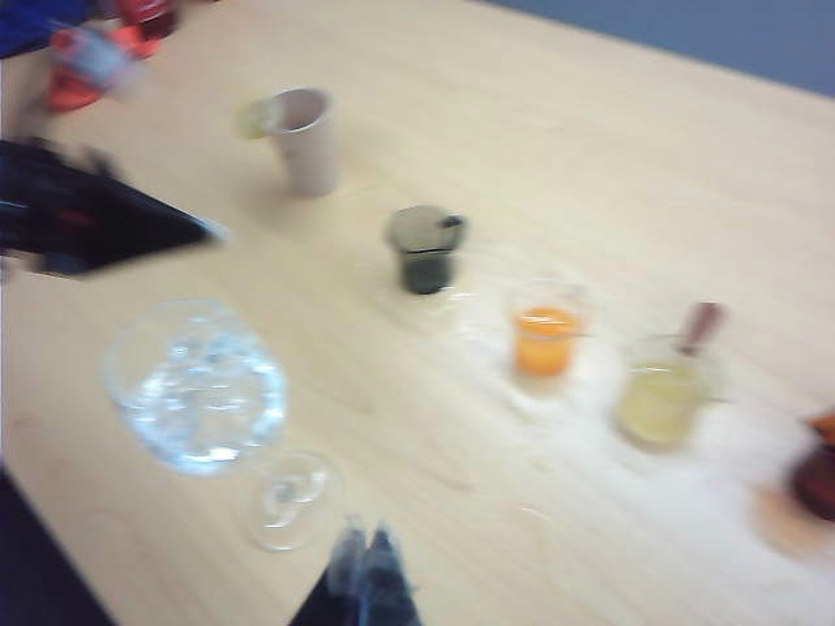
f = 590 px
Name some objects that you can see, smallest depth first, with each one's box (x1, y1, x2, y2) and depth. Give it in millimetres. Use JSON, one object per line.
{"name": "glass of yellow liquid", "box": [616, 335, 719, 447], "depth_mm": 435}
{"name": "orange plastic object", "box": [515, 306, 581, 376], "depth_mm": 461}
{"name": "glass of orange liquid", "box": [509, 278, 587, 377], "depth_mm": 472}
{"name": "beige cup", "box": [267, 87, 339, 197], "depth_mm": 576}

